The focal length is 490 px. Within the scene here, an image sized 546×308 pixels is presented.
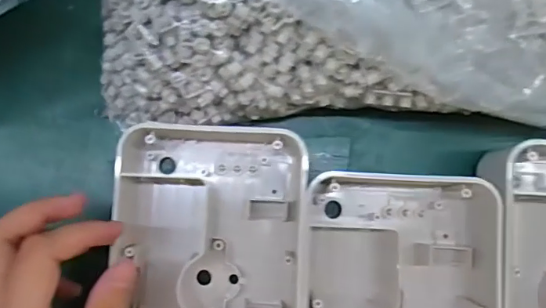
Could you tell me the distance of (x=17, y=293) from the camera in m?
0.19

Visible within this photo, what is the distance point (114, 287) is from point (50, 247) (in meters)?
0.03

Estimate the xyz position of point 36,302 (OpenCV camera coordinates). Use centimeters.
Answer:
(-9.6, 6.0, 19.2)

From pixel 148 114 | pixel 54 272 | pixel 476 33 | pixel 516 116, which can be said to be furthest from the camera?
pixel 148 114

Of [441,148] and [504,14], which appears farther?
[441,148]

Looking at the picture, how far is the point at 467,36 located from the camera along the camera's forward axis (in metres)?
0.23

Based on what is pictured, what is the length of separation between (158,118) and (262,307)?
0.408 feet

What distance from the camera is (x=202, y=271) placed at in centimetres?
28.0

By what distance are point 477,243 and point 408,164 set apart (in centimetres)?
5.7

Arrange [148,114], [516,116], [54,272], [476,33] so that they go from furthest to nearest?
[148,114] → [516,116] → [476,33] → [54,272]

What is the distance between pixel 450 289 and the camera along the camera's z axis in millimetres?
285

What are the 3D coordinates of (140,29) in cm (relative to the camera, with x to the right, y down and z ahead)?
(-6.8, -6.3, 24.5)

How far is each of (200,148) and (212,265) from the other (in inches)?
2.70

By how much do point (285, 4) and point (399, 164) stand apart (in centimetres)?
12.4

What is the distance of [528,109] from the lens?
252 millimetres

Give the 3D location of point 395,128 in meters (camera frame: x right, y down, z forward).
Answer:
(0.072, -0.015, 0.294)

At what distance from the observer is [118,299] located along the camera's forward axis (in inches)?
8.40

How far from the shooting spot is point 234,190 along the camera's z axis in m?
0.28

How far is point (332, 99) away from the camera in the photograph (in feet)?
0.89

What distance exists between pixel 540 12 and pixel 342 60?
9.8 centimetres

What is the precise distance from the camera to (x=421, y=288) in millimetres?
287

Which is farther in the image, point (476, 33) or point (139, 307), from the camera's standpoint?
point (139, 307)

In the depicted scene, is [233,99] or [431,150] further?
[431,150]
